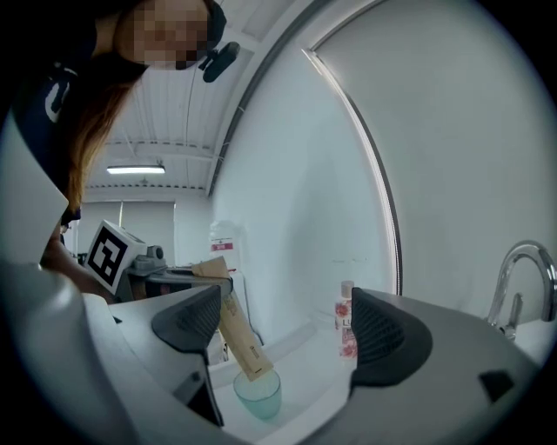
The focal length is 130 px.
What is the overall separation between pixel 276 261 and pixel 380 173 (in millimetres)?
621

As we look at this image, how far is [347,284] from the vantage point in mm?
281

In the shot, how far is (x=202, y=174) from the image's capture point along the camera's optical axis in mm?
3024

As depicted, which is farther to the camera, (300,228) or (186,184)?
(186,184)

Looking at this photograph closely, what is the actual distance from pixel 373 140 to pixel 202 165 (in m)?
3.360

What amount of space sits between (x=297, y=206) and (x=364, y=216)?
0.296 m

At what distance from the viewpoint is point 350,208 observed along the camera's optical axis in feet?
1.193

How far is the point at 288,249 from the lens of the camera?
2.029 ft

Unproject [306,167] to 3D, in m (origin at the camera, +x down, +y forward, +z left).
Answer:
(-0.239, 0.518, -0.111)

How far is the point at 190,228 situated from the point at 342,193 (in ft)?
13.865

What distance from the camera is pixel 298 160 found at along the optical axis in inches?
22.06

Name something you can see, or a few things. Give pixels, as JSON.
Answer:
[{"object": "clear teal cup", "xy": [258, 393]}, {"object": "wrapper", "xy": [236, 335]}]

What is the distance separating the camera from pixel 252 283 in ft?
3.362

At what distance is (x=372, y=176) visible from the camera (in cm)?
32.0

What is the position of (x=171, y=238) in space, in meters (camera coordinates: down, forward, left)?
(0.428, 3.234, 3.244)

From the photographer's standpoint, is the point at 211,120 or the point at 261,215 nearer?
the point at 261,215

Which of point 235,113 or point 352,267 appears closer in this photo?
point 352,267

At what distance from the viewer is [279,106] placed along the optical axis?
697 mm
